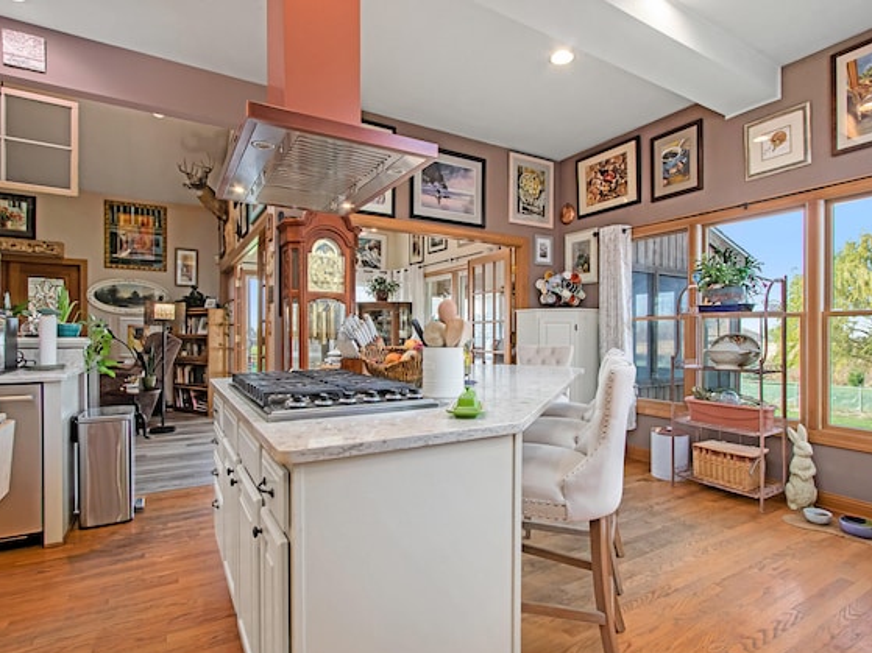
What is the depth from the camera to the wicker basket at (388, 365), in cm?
192.5
